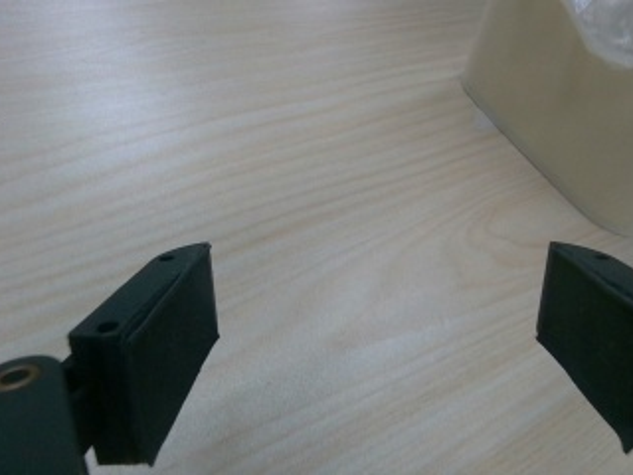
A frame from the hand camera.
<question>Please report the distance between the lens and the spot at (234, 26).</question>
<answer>I'd say 25.8 cm.</answer>
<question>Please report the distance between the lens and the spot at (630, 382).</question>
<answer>I'd say 6.7 cm.</answer>
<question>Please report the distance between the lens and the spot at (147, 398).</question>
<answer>I'd say 6.9 cm.</answer>
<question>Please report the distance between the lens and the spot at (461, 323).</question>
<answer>I'd say 15.8 cm.</answer>
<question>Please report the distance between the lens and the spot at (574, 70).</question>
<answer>I'd say 17.5 cm.</answer>
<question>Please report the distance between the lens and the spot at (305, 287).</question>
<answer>I'd say 16.0 cm.</answer>
